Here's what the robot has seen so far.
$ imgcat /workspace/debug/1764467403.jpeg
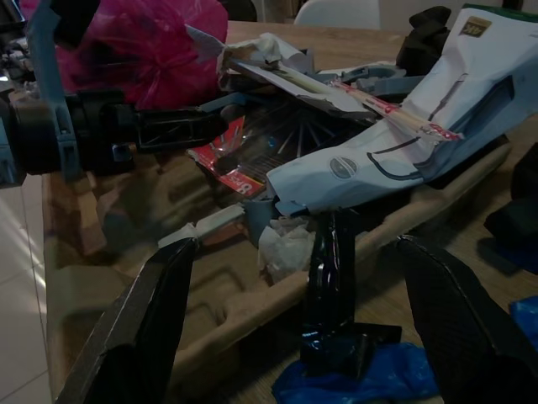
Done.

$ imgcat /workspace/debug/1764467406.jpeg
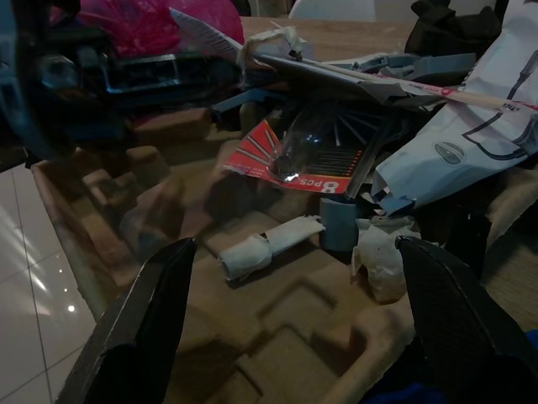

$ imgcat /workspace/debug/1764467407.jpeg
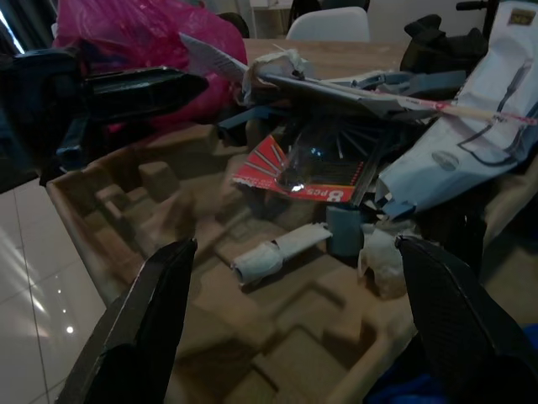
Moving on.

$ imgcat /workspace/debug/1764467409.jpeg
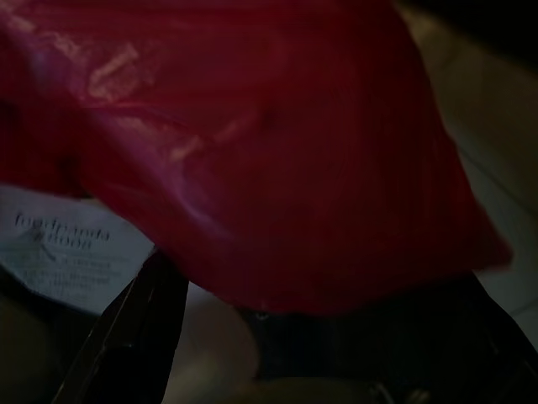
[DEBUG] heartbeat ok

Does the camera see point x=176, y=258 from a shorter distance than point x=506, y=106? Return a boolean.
True
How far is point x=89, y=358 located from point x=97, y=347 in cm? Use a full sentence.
Measured point to point, point x=89, y=358 and point x=97, y=347 are 0.2 cm apart.
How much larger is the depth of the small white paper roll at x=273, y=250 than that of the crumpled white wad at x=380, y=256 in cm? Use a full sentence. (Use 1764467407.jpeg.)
The small white paper roll at x=273, y=250 is farther from the camera than the crumpled white wad at x=380, y=256 by 3.4 cm.
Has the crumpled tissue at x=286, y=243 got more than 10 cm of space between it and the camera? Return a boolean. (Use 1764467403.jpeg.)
True
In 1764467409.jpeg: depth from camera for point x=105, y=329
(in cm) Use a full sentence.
The camera sees point x=105, y=329 at a depth of 6.8 cm.
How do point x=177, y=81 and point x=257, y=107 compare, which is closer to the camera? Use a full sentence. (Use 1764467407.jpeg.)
Out of point x=177, y=81 and point x=257, y=107, closest to the camera is point x=177, y=81.
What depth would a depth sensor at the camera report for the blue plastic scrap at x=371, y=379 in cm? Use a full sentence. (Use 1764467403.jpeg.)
By my estimate, the blue plastic scrap at x=371, y=379 is 14.9 cm from the camera.
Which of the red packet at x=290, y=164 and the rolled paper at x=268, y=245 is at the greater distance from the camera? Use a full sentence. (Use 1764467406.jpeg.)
Between the red packet at x=290, y=164 and the rolled paper at x=268, y=245, the greater distance from the camera belongs to the red packet.
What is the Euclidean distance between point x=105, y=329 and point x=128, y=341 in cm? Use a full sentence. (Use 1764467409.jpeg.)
A straight line from point x=105, y=329 to point x=128, y=341 would be 0.6 cm long.
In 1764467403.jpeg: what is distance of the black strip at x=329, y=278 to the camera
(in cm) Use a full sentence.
The range from the camera to the black strip at x=329, y=278 is 16.1 cm.
